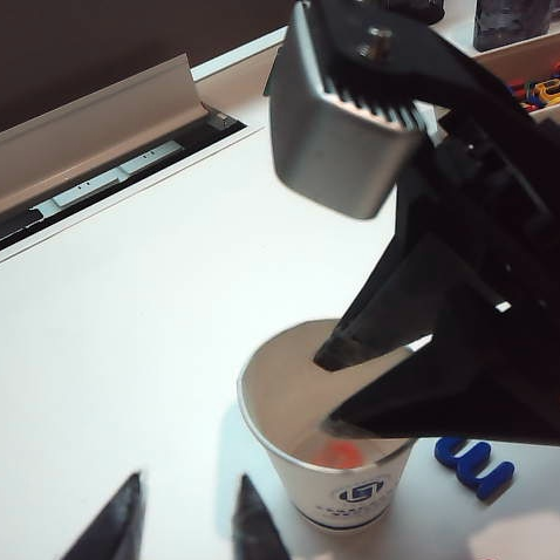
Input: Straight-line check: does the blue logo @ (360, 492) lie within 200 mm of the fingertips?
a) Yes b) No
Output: a
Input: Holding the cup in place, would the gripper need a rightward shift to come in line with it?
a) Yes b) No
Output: a
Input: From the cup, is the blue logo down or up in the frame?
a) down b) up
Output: a
